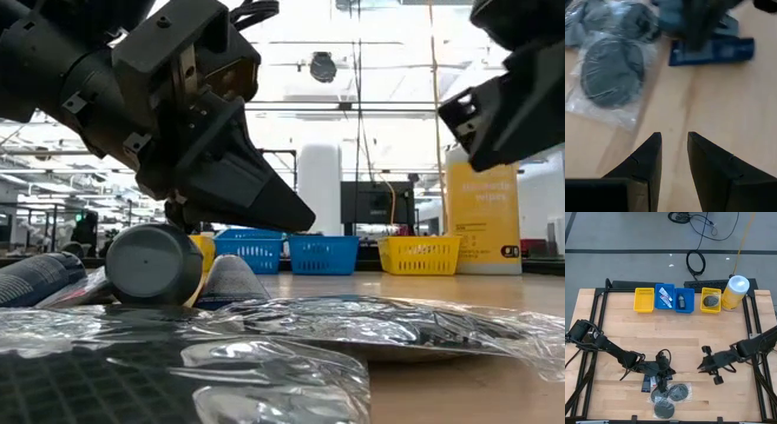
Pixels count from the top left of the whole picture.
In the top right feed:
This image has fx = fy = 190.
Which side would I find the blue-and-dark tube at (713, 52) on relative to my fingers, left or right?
right
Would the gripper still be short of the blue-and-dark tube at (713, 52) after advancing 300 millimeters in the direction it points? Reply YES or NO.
NO
